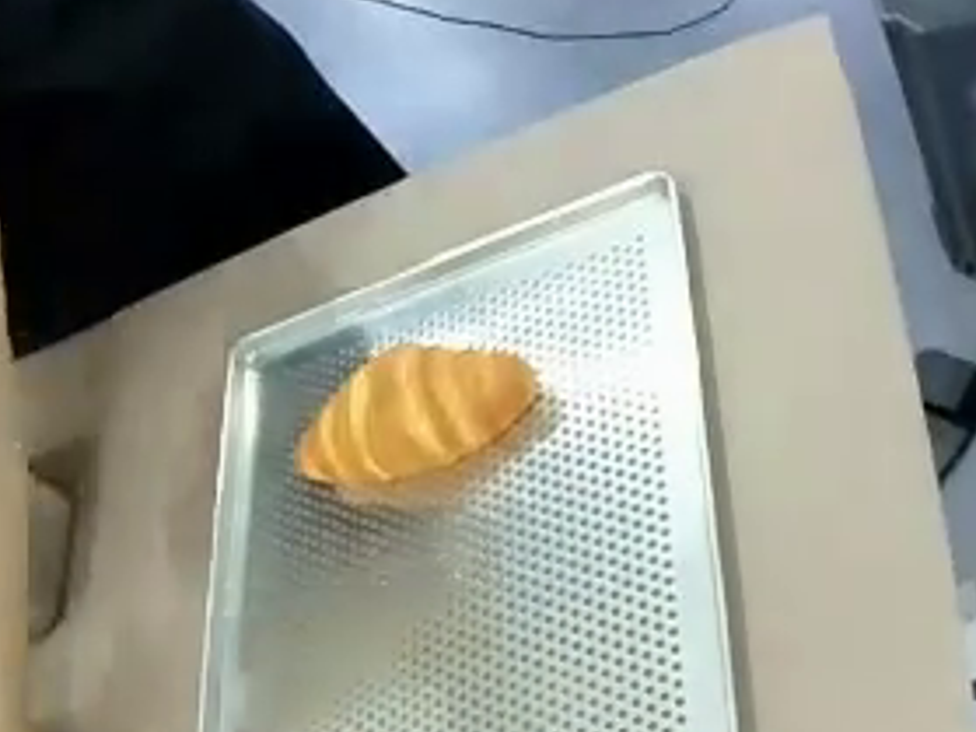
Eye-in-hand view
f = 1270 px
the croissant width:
6.6 cm
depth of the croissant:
63.2 cm
